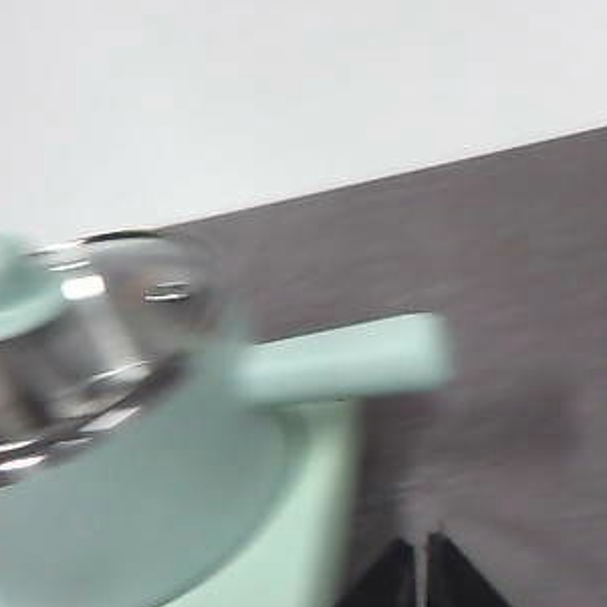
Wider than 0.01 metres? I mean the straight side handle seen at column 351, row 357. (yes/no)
Yes.
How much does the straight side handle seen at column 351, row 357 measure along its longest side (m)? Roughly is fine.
0.08
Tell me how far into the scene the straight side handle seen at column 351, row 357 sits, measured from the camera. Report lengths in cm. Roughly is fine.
35
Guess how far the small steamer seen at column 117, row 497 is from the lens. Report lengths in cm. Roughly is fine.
33
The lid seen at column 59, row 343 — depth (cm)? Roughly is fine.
36
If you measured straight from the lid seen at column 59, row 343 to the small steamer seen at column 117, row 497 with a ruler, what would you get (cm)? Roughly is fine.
7
